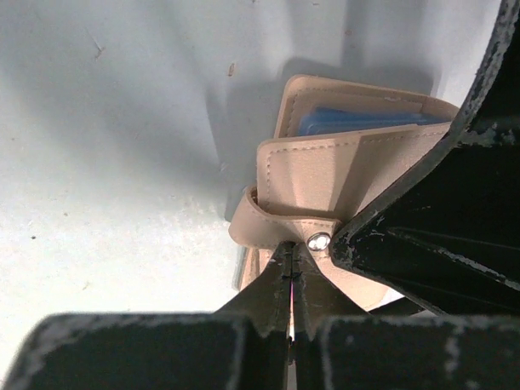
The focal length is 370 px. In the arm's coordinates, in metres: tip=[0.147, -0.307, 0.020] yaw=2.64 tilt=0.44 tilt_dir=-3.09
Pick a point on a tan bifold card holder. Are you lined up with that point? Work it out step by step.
Tan bifold card holder: at (322, 172)
Going straight down, the gripper lands at: (281, 231)
Offset right in the image ≈ 0.011 m
Offset up in the image ≈ 0.037 m
Image right, in the arm's axes = (cos(yaw), sin(yaw)) = (cos(2.64), sin(2.64)) = (-0.877, 0.481)
Image up, in the arm's axes = (-sin(yaw), cos(yaw)) = (-0.481, -0.877)
Move = offset right × image right + offset up × image up = 0.011 × (-0.877, 0.481) + 0.037 × (-0.481, -0.877) = (-0.027, -0.027) m
New position = tip + move = (0.147, -0.307) + (-0.027, -0.027) = (0.120, -0.334) m
Distance to move = √((-0.027)² + (-0.027)²) = 0.038 m
Lined up (within 0.02 m)? 0.038 ≥ 0.02, so no
